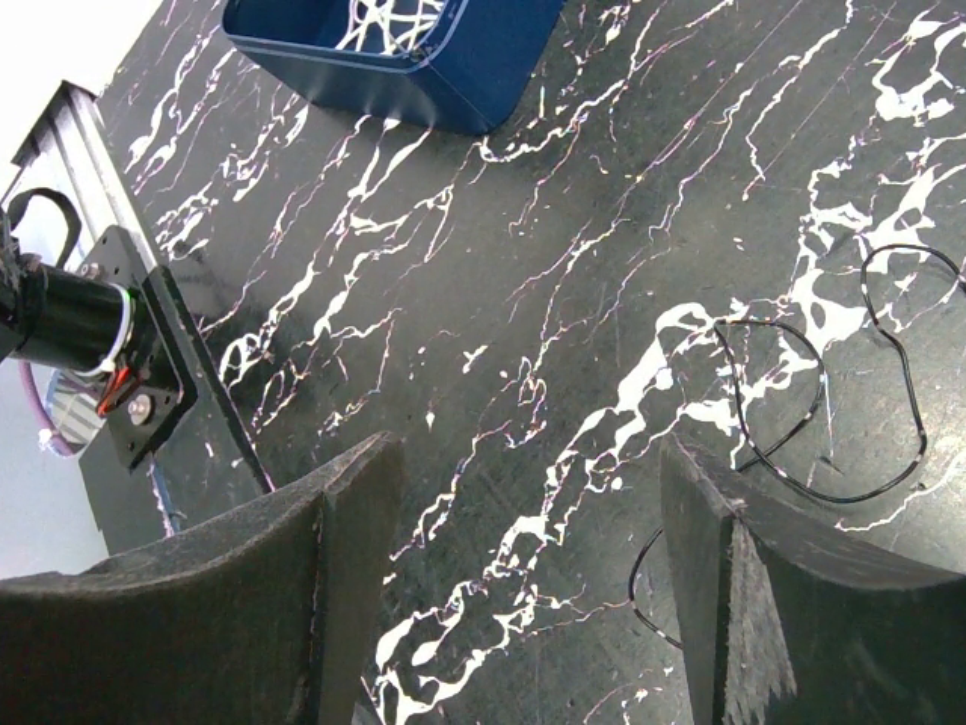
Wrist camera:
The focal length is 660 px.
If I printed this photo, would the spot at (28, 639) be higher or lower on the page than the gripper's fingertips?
lower
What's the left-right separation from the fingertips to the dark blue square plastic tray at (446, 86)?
left 42mm
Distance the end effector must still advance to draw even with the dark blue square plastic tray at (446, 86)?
roughly 205mm
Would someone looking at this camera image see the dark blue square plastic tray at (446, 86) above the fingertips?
yes
